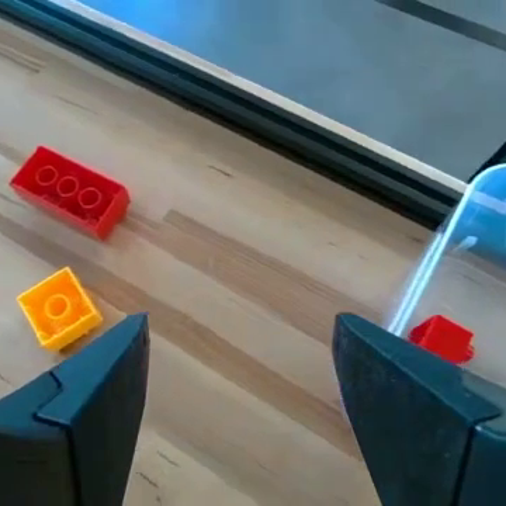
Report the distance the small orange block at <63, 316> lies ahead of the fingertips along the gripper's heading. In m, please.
Around 0.118 metres to go.
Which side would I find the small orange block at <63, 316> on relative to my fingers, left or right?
For the small orange block at <63, 316>, it's left.
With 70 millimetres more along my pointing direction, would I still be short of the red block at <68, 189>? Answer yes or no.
yes
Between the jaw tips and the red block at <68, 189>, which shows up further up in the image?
In the image, the red block at <68, 189> appears further up.
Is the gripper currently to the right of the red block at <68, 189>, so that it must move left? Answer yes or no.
yes
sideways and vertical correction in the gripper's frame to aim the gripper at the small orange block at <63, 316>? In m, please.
Move the gripper 0.084 metres to the left and 0.060 metres down.
